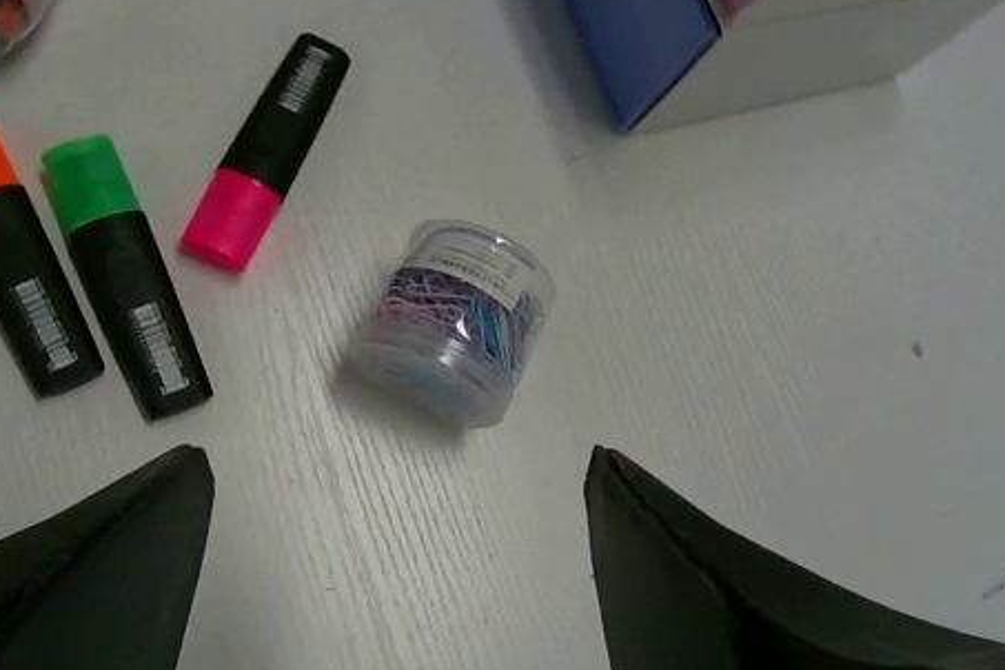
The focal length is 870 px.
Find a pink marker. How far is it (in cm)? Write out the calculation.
Position in the image: (242, 200)
Edges: (238, 137), (298, 170)
Span in the image = √((298 − 238)² + (170 − 137)²) = 68 px
Real span ≈ 2.6 cm
Depth = focal length × real span / span in the image = 870 × 2.6 / 68 = 33.3 cm
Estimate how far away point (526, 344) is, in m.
0.309
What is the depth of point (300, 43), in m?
0.350
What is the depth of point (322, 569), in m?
0.313
